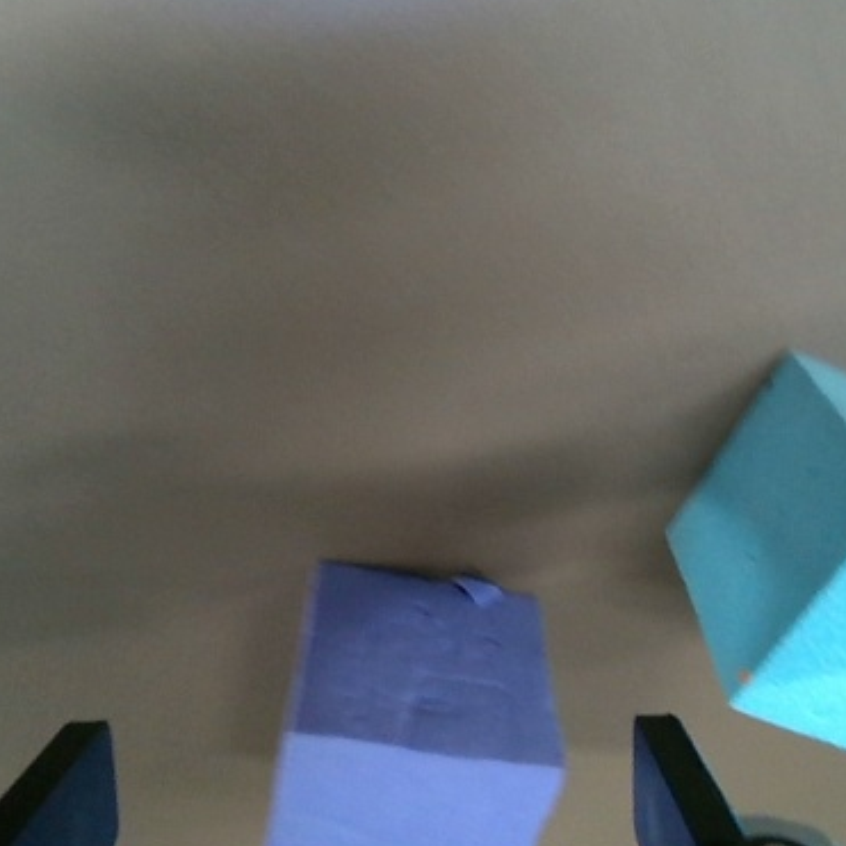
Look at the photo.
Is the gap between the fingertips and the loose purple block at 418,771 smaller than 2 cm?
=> no
